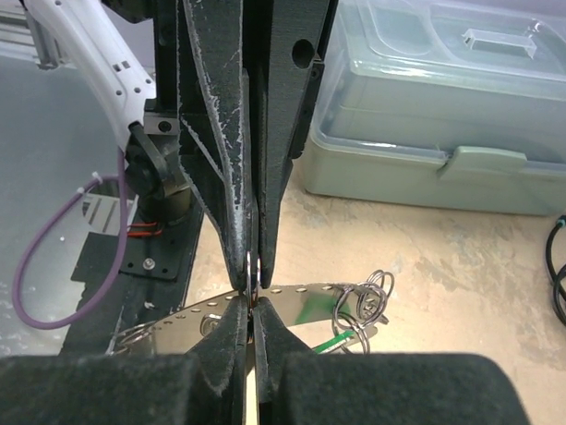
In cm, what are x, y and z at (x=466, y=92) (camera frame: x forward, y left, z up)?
(44.8, -19.8, 12.9)

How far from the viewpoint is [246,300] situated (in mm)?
129

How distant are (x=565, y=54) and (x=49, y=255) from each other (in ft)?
2.152

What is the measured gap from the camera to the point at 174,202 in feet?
1.495

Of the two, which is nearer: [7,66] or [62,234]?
[62,234]

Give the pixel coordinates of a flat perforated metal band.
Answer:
(300,297)

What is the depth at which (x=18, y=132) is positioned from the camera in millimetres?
537

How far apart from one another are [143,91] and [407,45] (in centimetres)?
28.8

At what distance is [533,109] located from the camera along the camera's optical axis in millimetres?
470

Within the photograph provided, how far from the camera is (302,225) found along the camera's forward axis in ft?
1.784

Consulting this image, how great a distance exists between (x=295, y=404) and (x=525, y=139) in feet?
1.835

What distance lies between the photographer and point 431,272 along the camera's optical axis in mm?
536

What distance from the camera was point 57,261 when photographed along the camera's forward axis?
1.435ft

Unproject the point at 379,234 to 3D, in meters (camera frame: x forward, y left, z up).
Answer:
(0.559, -0.130, -0.030)

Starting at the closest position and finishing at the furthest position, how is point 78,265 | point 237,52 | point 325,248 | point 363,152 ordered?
point 237,52 < point 78,265 < point 363,152 < point 325,248

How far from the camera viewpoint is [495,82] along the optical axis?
0.447m

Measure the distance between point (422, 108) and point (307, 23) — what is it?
0.360 metres

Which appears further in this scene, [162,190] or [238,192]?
[162,190]

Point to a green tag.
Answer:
[330, 344]
